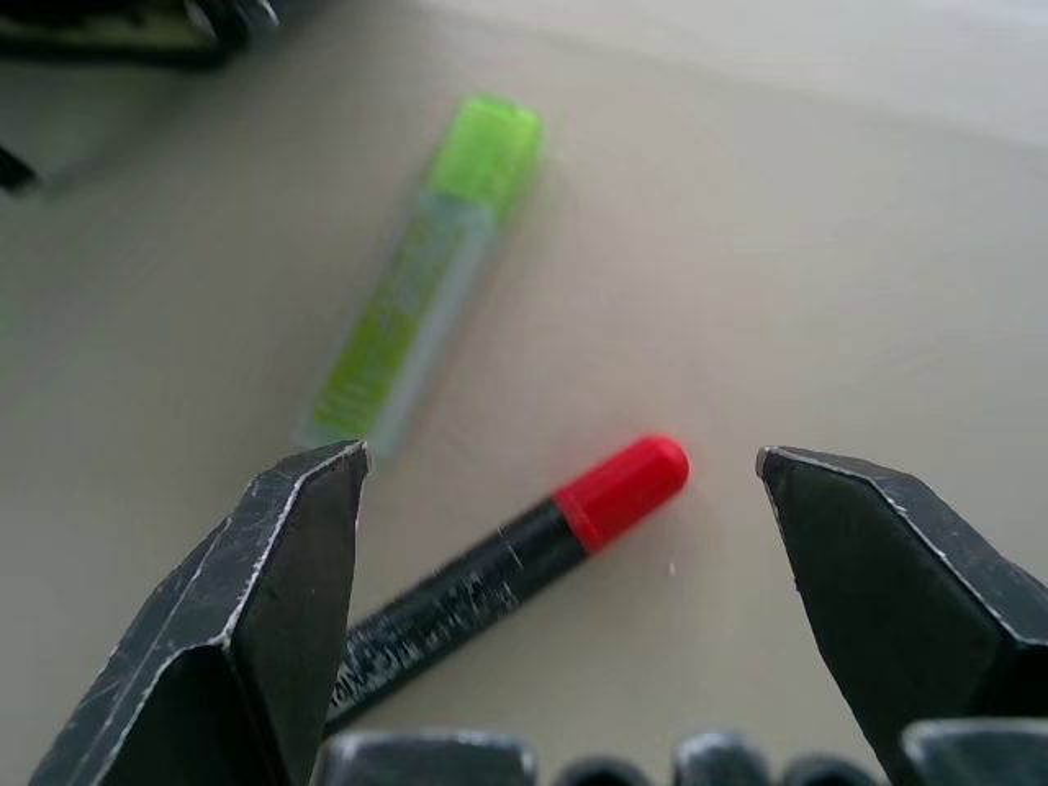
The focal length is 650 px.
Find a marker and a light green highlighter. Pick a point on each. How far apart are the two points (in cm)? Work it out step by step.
Marker: at (580, 519), depth ≈ 16.1 cm
Light green highlighter: at (482, 167), depth ≈ 19.0 cm
Gap across the image ≈ 10.2 cm
Depth gap = 19.0 − 16.1 = 2.9 cm
Total distance = √(gap across the image² + depth gap²) = √(10.2² + 2.9²) = 10.6 cm
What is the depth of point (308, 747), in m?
0.068
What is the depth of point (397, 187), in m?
0.201
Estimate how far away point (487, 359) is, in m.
0.185
